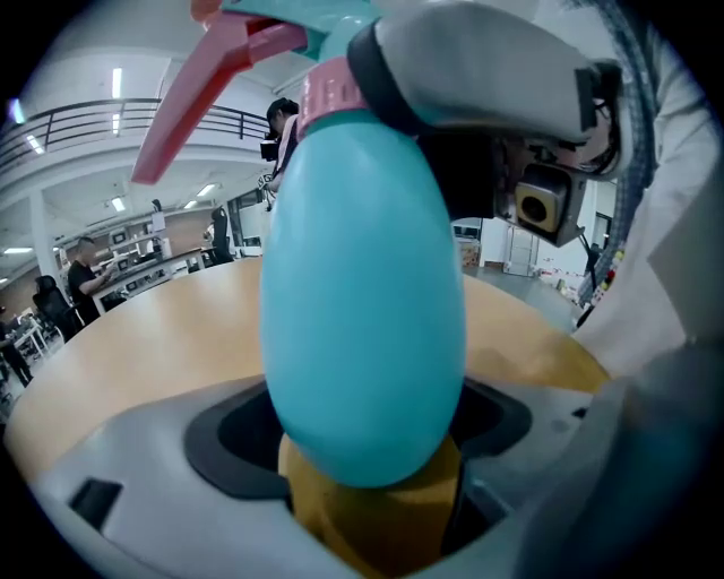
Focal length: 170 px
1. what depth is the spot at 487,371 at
11.5 cm
